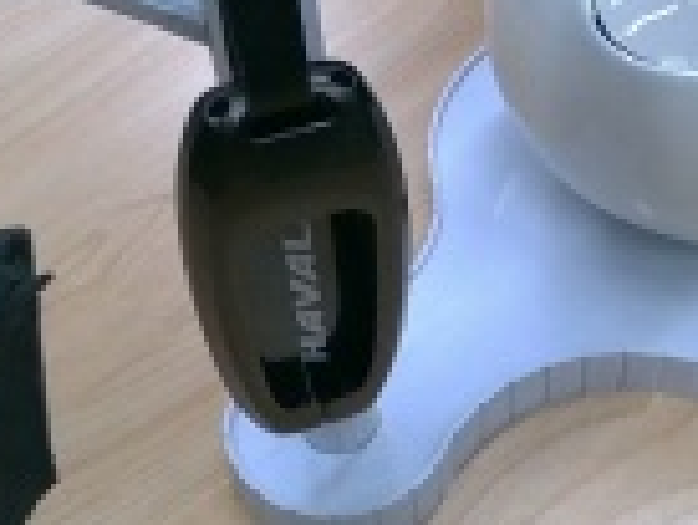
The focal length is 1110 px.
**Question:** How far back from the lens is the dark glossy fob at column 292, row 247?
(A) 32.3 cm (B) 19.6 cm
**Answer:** (B) 19.6 cm

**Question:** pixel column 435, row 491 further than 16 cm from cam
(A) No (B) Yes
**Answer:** (B) Yes

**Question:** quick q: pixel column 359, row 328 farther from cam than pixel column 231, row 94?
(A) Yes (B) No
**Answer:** (A) Yes

